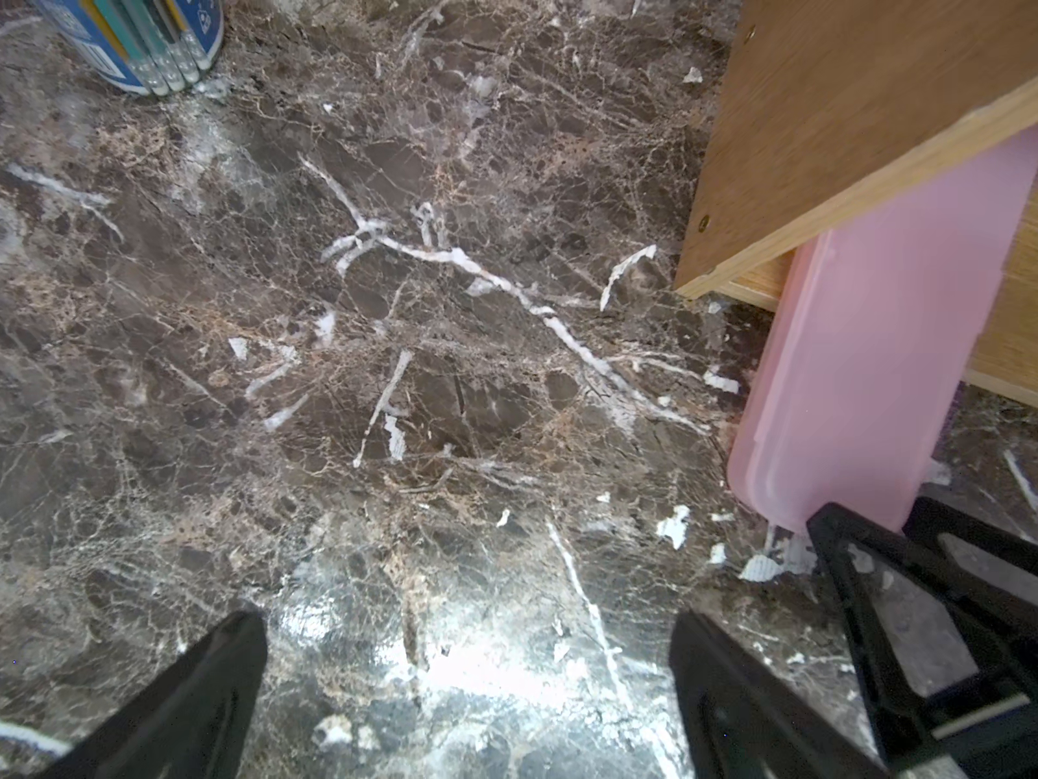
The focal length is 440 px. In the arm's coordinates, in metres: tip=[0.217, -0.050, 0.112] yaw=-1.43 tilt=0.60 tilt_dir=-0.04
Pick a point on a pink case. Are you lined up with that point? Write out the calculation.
Pink case: pixel (893, 285)
Going straight down, the gripper lands at: (438, 537)
Error right in the image ≈ 0.179 m
Error up in the image ≈ 0.096 m
Image right, in the arm's axes = (cos(yaw), sin(yaw)) = (cos(-1.43), sin(-1.43)) = (0.140, -0.990)
Image up, in the arm's axes = (-sin(yaw), cos(yaw)) = (0.990, 0.140)
Move = error right * image right + error up * image up = 0.179 * (0.140, -0.990) + 0.096 * (0.990, 0.140) = (0.120, -0.164) m
New position = tip + move = (0.217, -0.050) + (0.120, -0.164) = (0.337, -0.214) m
Length of the move = sqrt(0.120^2 + (-0.164)^2) = 0.203 m
Lined up (within 0.02 m)? 0.203 >= 0.02, so no
